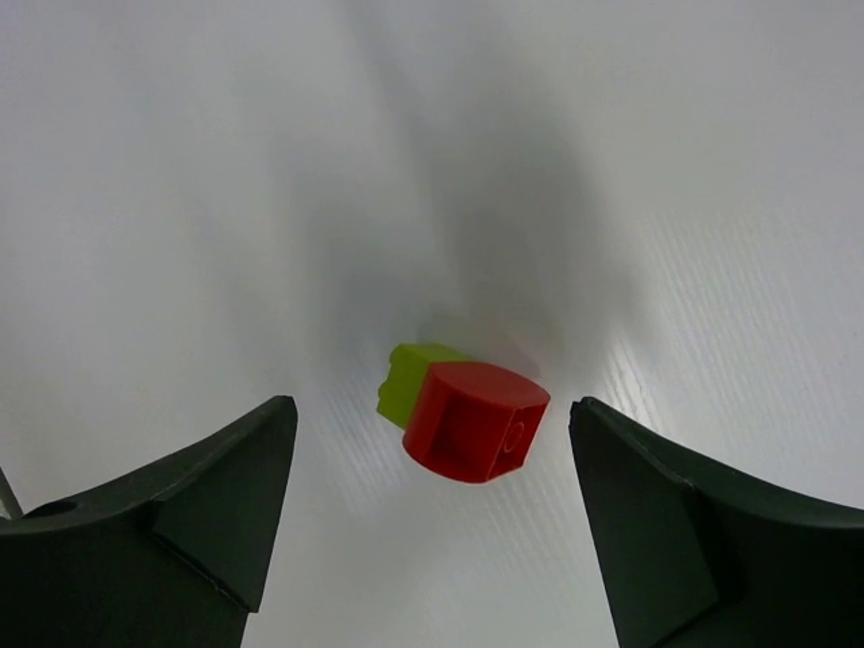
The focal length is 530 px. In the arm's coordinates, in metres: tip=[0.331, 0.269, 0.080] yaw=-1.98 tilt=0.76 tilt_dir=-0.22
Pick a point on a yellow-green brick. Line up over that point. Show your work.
Yellow-green brick: at (409, 358)
Going straight down, the gripper lands at: (454, 377)
Error right in the image ≈ -0.021 m
Error up in the image ≈ 0.003 m
Image right, in the arm's axes = (cos(yaw), sin(yaw)) = (cos(-1.98), sin(-1.98)) = (-0.398, -0.917)
Image up, in the arm's axes = (-sin(yaw), cos(yaw)) = (0.917, -0.398)
Move = error right · image right + error up · image up = -0.021 · (-0.398, -0.917) + 0.003 · (0.917, -0.398) = (0.011, 0.018) m
Target = tip + move = (0.331, 0.269) + (0.011, 0.018) = (0.342, 0.287) m
Length of the move = √(0.011² + 0.018²) = 0.021 m
Lined up to begin with (within 0.02 m)? 0.021 ≥ 0.02, so no
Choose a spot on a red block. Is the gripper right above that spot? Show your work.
Red block: at (478, 412)
Going straight down, the gripper lands at: (454, 377)
Error right in the image ≈ 0.009 m
Error up in the image ≈ -0.011 m
Image right, in the arm's axes = (cos(yaw), sin(yaw)) = (cos(-1.98), sin(-1.98)) = (-0.398, -0.917)
Image up, in the arm's axes = (-sin(yaw), cos(yaw)) = (0.917, -0.398)
Move = error right · image right + error up · image up = 0.009 · (-0.398, -0.917) + (-0.011) · (0.917, -0.398) = (-0.014, -0.004) m
Target = tip + move = (0.331, 0.269) + (-0.014, -0.004) = (0.317, 0.265) m
Length of the move = √((-0.014)² + (-0.004)²) = 0.015 m
Lined up (within 0.02 m)? 0.015 < 0.02, so yes
